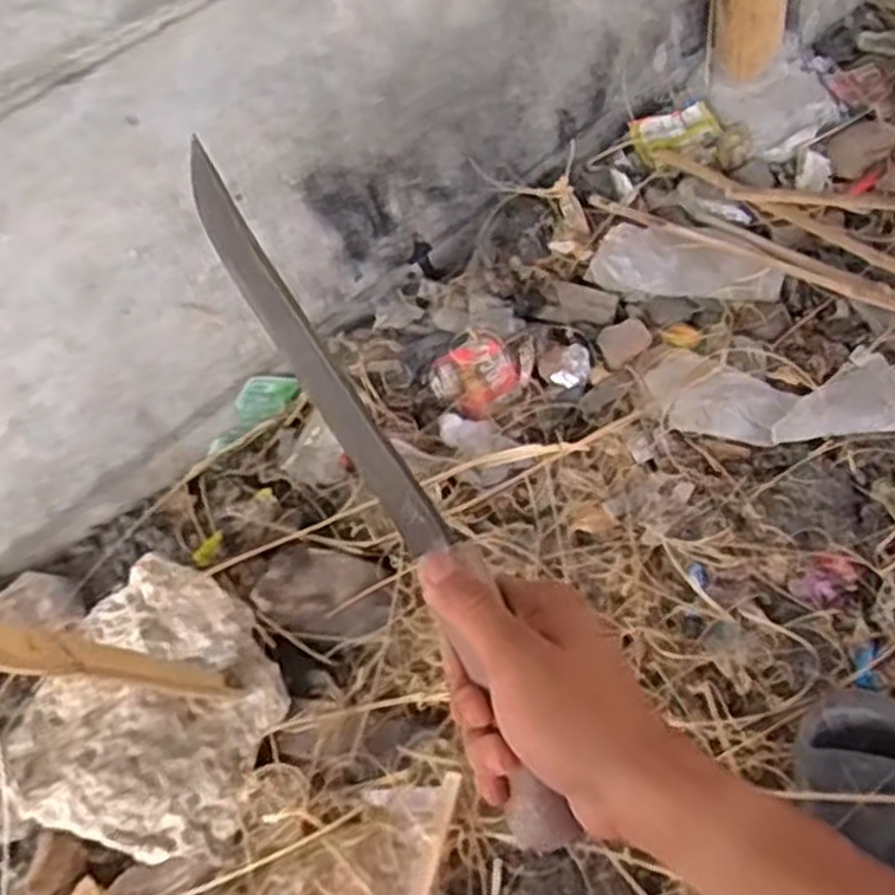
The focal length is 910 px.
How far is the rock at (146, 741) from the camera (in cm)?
78.5
